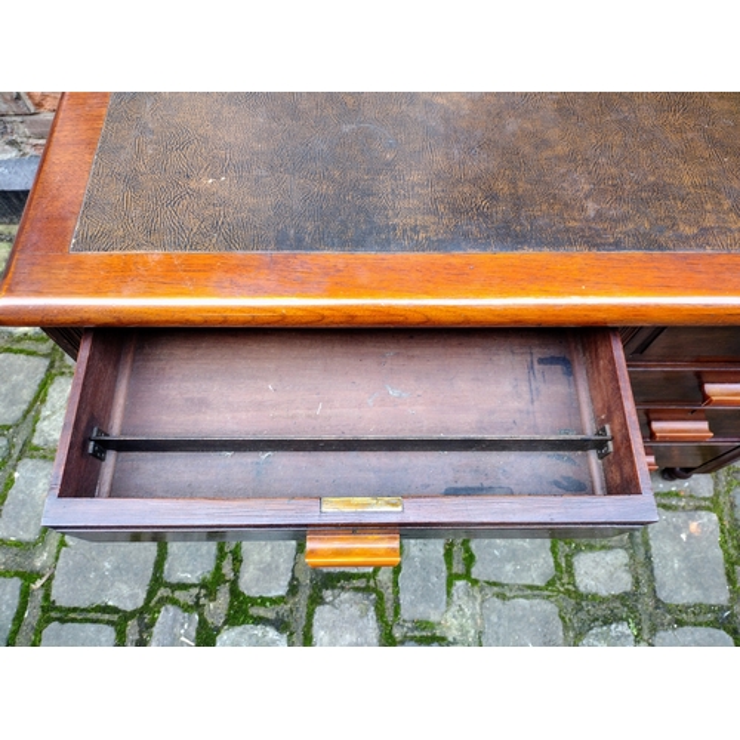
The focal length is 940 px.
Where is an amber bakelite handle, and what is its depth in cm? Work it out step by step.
Pixel: (352, 549)
Edges: (307, 549), (400, 549)
Size in pixels = 400 - 307 = 93 px
Actual size: about 8.5 cm
Distance = focal length * actual size / size in pixels = 940 * 8.5 / 93 = 85.9 cm
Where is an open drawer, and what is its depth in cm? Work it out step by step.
Pixel: (350, 435)
Edges: (61, 440), (638, 435)
Size in pixels = sqrt((638 - 61)^2 + (440 - 435)^2) = 577 px
Actual size: about 57.3 cm
Distance = focal length * actual size / size in pixels = 940 * 57.3 / 577 = 93.3 cm
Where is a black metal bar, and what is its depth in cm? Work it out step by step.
Pixel: (344, 443)
Edges: (95, 443), (610, 438)
Size in pixels = sqrt((610 - 95)^2 + (443 - 438)^2) = 515 px
Actual size: about 50.2 cm
Distance = focal length * actual size / size in pixels = 940 * 50.2 / 515 = 91.6 cm
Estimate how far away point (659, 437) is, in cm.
107.5
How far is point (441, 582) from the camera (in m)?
1.182
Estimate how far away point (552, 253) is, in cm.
86.6
